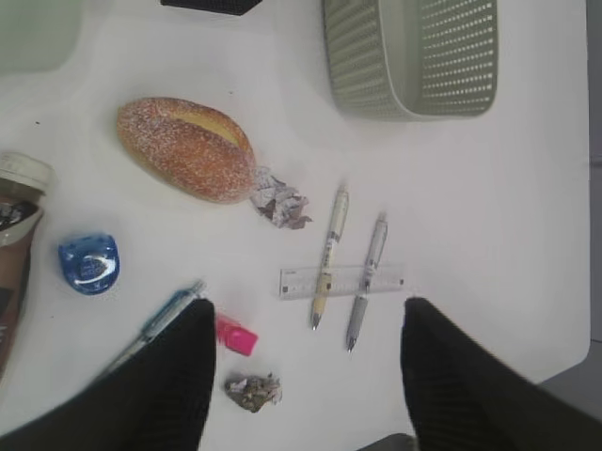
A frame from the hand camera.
range to the blue-grey pen at [379, 237] from gripper tips:
37.3 centimeters
the bottle at [25, 176] L/R of the gripper:
left
camera-to-blue pencil sharpener at [88, 257] distance:
32.1 centimeters
the blue pencil sharpener at [88, 257] left-right relation to gripper:
left
the bottle at [25, 176] depth along approach from the gripper tips:
16.8 centimeters
